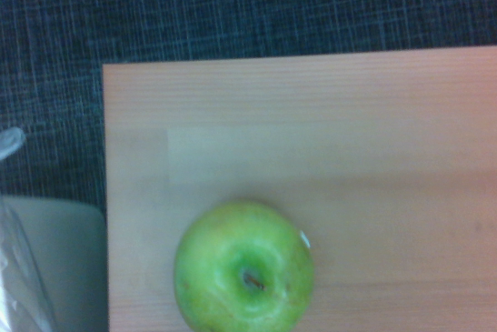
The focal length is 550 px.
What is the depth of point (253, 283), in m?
0.254
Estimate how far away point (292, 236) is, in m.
0.264
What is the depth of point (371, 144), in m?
0.317
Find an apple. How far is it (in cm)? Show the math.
Position in the image: (243, 265)
Edge pixels: (173, 274), (313, 274)
Apparent size = 313 - 173 = 140 px
True size: about 6.7 cm
Depth = focal length * true size / apparent size = 550 * 6.7 / 140 = 26.3 cm
